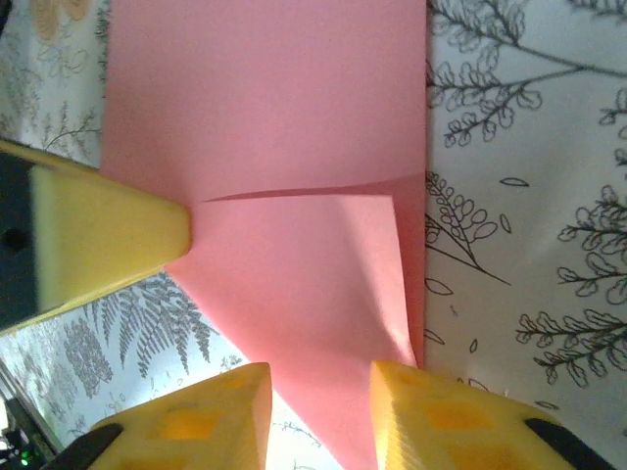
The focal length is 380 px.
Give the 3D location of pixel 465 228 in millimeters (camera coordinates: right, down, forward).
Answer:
(31, -1, 79)

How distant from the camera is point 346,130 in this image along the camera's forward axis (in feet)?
0.30

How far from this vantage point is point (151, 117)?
0.14 m

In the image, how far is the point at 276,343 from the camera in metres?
0.12

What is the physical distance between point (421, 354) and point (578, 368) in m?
0.03

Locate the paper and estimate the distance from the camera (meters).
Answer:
(295, 265), 0.107 meters

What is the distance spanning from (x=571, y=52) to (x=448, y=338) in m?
0.06

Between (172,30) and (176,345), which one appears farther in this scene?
(176,345)

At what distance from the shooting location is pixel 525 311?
2.94 inches

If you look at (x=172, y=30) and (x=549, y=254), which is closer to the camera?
(x=549, y=254)

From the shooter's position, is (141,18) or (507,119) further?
(141,18)

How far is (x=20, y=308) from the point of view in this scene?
0.09 metres

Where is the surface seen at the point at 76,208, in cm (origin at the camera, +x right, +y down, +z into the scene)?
(-5.9, -0.7, 9.4)

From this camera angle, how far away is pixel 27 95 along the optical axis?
0.23 m

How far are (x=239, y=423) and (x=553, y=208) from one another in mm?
67

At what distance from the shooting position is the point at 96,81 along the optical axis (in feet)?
0.56

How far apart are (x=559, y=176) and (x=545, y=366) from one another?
0.04m

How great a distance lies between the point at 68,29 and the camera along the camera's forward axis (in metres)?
0.18
